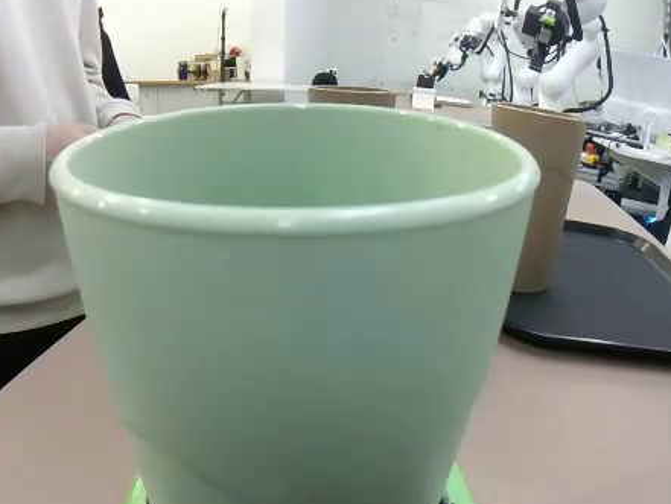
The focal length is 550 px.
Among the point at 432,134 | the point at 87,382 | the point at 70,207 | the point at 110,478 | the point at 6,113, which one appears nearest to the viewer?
the point at 70,207

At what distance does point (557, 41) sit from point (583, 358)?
0.836 meters

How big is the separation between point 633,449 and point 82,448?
0.307 meters

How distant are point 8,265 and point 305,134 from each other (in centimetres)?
50.9

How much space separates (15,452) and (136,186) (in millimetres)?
224

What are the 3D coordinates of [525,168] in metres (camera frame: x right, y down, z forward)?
(0.026, -0.011, 0.071)

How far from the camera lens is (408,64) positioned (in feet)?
17.431

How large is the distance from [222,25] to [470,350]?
4728mm

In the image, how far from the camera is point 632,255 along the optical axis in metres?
0.611

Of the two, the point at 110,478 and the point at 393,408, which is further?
the point at 110,478

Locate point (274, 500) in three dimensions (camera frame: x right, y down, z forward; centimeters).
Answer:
(-0.8, 3.4, 6.9)

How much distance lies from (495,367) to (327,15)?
5.167 m

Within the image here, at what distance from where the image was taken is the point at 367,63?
17.552ft

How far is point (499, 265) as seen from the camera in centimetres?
6.6

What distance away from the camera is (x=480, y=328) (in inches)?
2.68

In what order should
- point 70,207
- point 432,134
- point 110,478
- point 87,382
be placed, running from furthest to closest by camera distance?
1. point 87,382
2. point 110,478
3. point 432,134
4. point 70,207

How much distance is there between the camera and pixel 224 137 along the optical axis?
107 mm

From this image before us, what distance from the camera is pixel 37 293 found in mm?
525

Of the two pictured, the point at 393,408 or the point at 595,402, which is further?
the point at 595,402

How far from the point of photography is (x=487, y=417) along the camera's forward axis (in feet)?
0.994

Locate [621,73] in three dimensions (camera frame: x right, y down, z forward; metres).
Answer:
(1.352, -0.842, 2.264)

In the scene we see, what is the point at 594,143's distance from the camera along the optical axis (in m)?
2.470
